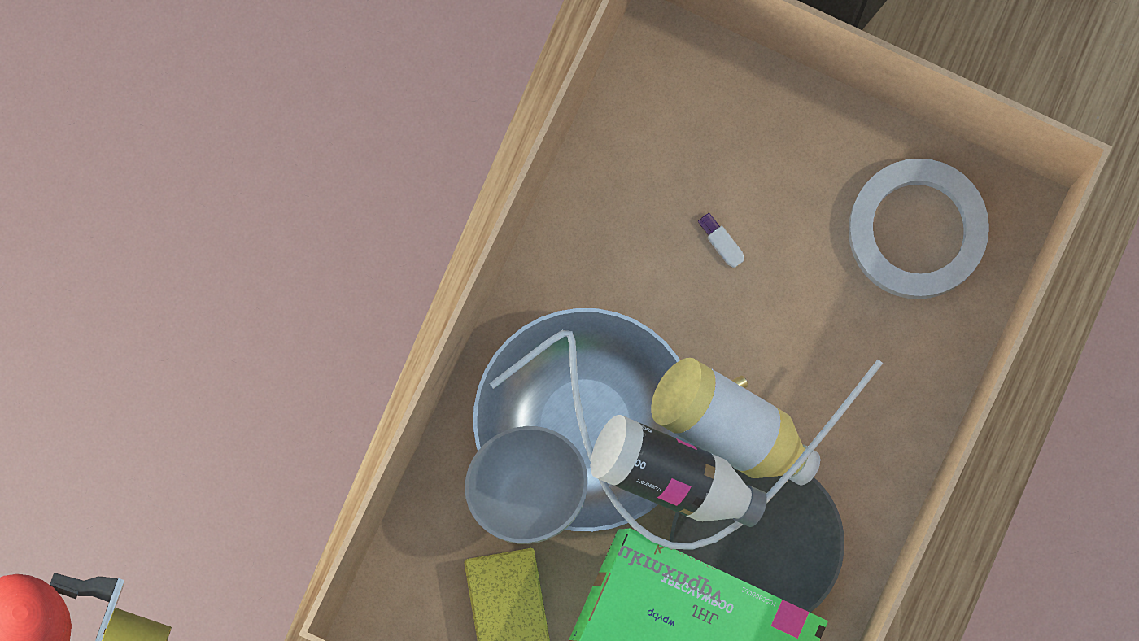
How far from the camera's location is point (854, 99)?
10.669ft

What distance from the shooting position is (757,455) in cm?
311.6

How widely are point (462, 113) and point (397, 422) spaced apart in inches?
35.70

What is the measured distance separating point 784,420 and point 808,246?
17.9cm

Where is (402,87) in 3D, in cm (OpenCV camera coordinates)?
(-17.2, -24.0, 409.0)

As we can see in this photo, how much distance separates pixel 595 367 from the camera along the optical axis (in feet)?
10.581

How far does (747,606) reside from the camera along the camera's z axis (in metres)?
3.122

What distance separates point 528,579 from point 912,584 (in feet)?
1.024

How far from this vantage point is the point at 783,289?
3236 millimetres

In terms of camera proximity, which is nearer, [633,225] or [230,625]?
[633,225]

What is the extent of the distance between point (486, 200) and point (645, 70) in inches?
6.63

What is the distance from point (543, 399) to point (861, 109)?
1.161ft

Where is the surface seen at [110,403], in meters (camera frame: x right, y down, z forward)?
(-0.469, 0.084, 4.057)

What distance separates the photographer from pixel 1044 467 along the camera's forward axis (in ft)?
13.278

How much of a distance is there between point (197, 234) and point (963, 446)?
1.257 meters

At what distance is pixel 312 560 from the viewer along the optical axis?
159.06 inches

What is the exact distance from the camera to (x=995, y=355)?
3.179 meters

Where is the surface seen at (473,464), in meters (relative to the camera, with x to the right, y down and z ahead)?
(-0.076, 0.114, 3.150)

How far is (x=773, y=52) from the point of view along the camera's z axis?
3256 mm

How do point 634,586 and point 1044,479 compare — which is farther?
point 1044,479
